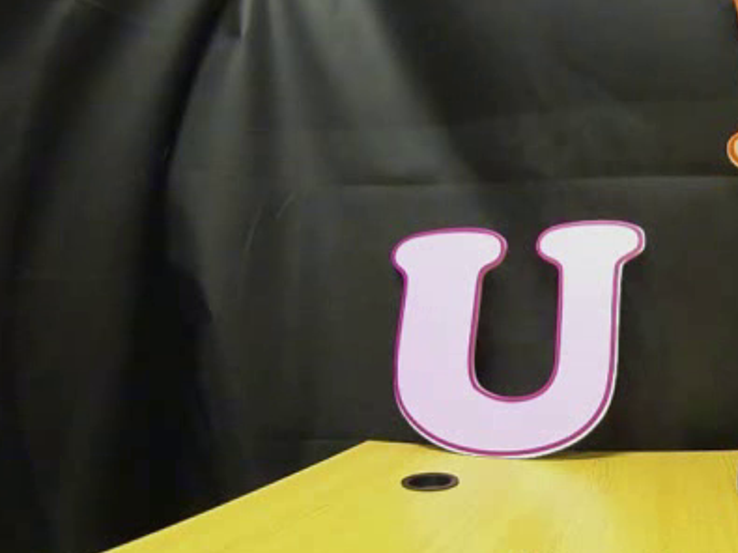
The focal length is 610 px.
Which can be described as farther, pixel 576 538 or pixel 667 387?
pixel 667 387

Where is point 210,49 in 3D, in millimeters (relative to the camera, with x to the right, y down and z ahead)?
(-225, -317, 703)

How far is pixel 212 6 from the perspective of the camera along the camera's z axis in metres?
0.701

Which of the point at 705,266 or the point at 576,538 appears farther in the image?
the point at 705,266

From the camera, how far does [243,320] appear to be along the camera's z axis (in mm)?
689

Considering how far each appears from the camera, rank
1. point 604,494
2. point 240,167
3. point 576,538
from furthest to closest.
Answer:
point 240,167, point 604,494, point 576,538

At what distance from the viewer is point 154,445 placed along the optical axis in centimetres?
63.9

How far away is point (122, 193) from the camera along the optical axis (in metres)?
0.620

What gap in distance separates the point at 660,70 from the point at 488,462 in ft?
1.762

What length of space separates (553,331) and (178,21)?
2.064ft

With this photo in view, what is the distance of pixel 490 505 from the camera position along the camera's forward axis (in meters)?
0.444

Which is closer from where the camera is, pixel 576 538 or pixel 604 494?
pixel 576 538

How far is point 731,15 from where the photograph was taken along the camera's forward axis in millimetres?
554

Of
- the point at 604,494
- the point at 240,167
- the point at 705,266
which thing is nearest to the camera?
the point at 604,494

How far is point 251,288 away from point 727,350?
1.780 ft

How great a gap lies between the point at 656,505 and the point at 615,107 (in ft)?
1.602

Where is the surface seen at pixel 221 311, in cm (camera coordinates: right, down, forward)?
(-17.3, 4.2, 67.8)

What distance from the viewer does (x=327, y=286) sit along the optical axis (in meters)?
0.733

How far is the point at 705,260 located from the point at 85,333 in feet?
2.195

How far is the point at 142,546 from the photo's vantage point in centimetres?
36.2

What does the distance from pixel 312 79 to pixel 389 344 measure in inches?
15.71

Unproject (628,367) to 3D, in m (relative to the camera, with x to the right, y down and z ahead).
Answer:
(0.277, 0.113, 0.593)

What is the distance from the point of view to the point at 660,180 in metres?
0.588
